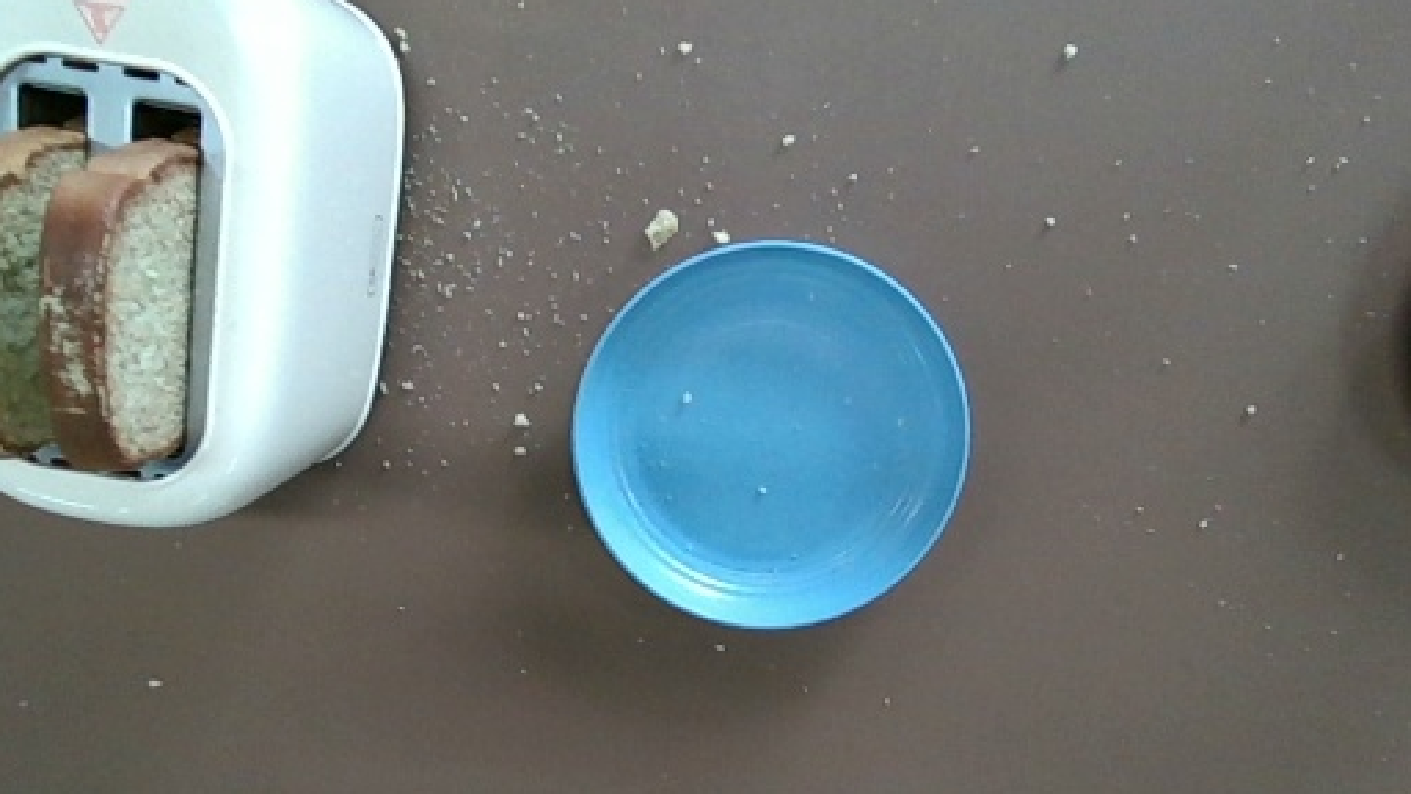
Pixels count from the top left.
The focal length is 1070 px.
**Question:** Would pulling the slice at (122, 219) to the left bring it closer to the centre of the photo?
**Answer:** no

**Question:** Would the slice at (122, 219) get closer to the centre if the camera's view shifted right?
**Answer:** no

